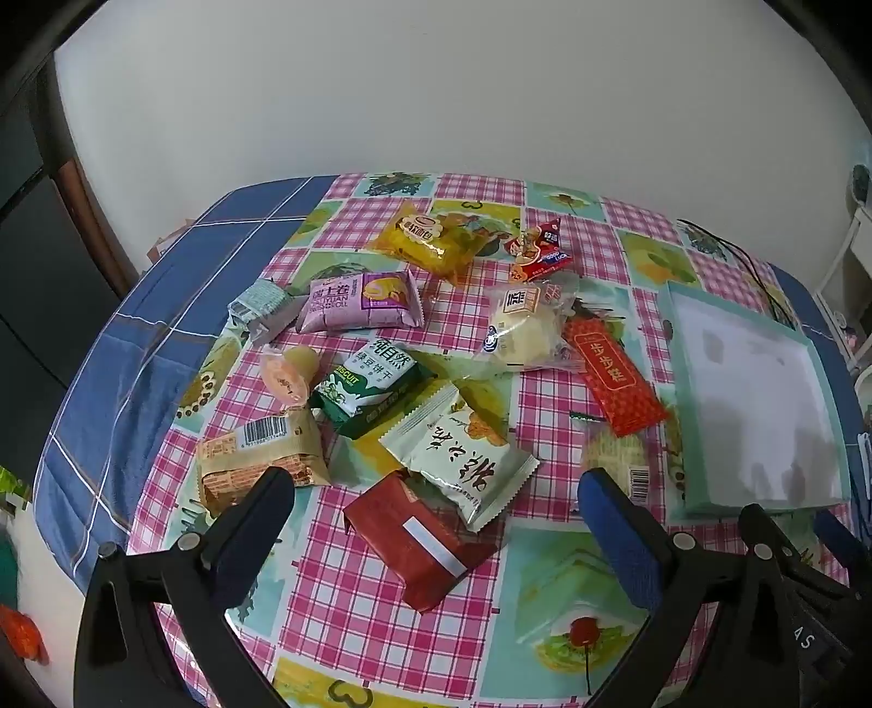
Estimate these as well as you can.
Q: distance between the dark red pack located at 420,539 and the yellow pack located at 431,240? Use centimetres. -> I get 24.7 centimetres.
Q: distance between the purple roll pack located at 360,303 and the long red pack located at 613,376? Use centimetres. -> I get 20.8 centimetres.
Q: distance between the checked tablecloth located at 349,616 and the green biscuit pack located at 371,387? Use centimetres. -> I get 15.3 centimetres.
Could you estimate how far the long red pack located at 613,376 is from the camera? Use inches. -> It's roughly 9.1 inches from the lens.
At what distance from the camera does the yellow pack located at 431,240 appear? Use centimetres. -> About 29.2 centimetres.
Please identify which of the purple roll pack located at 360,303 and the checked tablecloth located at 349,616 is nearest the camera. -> Going with the checked tablecloth.
